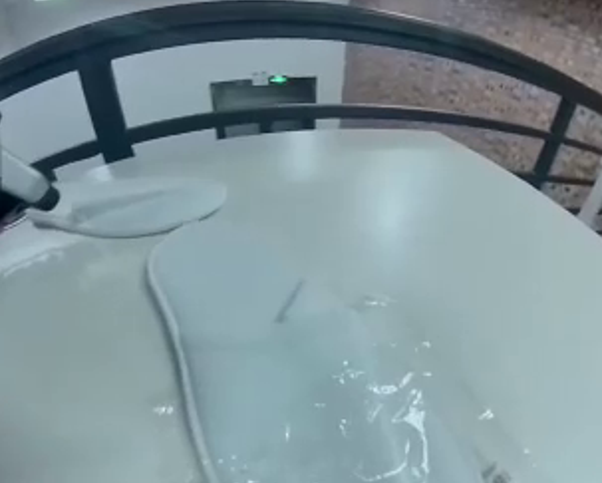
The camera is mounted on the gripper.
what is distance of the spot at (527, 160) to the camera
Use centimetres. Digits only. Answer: 249.4
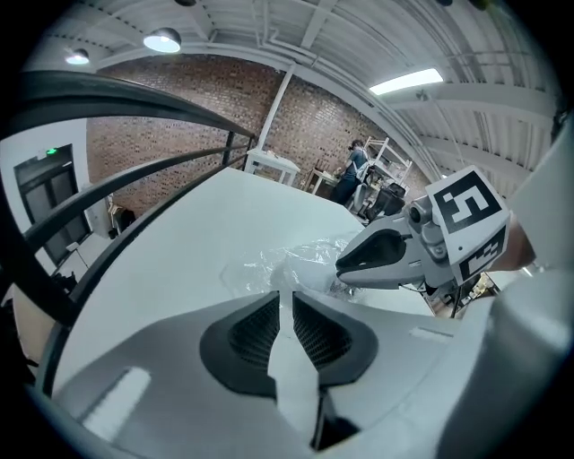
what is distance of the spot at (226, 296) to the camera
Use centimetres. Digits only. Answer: 13.5
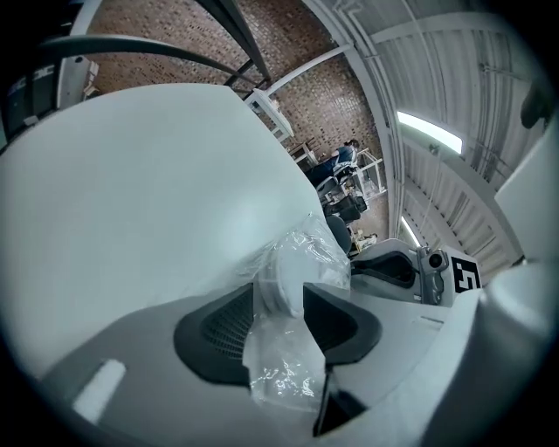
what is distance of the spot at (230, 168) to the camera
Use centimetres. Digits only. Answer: 18.1
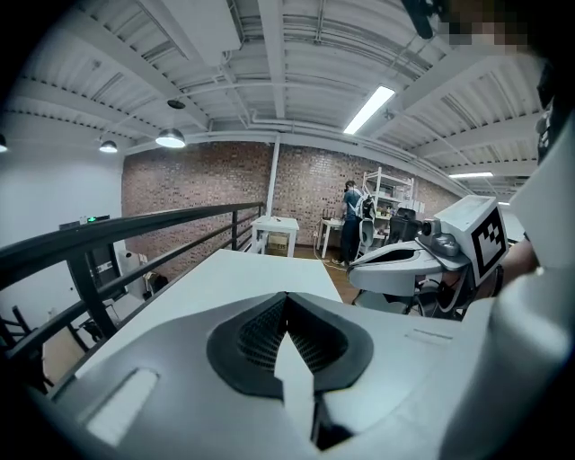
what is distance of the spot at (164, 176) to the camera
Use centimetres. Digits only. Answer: 284.1
